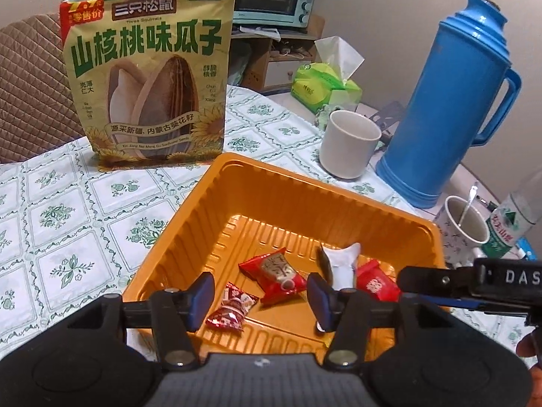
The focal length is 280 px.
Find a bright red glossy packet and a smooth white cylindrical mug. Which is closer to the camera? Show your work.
Bright red glossy packet: at (375, 283), depth ≈ 26.9 cm
Smooth white cylindrical mug: at (347, 144), depth ≈ 37.5 cm
Comparison: 26.9 < 37.5
Closer: bright red glossy packet
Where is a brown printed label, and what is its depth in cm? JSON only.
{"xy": [275, 275], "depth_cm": 24.9}
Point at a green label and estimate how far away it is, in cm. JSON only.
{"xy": [498, 245], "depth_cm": 29.4}
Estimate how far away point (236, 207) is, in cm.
33.0
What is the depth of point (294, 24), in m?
1.069
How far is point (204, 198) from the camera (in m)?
0.264
